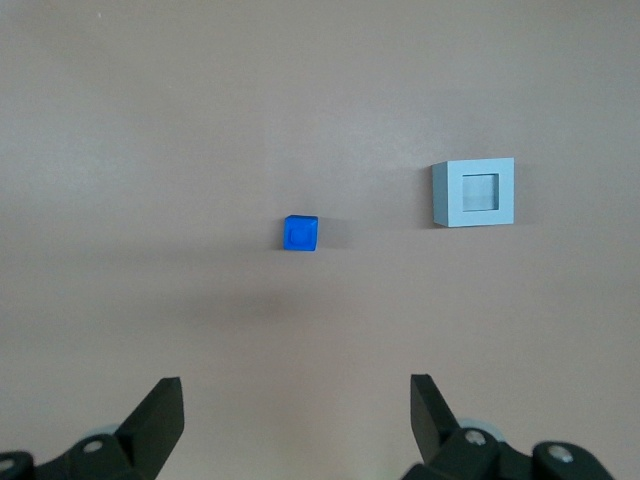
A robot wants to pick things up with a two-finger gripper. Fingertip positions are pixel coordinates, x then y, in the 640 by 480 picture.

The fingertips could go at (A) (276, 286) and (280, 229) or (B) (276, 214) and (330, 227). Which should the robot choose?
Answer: B

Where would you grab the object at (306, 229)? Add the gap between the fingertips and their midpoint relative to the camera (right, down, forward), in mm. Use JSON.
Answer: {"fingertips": [[279, 231], [324, 235]], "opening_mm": 68, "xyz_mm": [-34, -11, 573]}

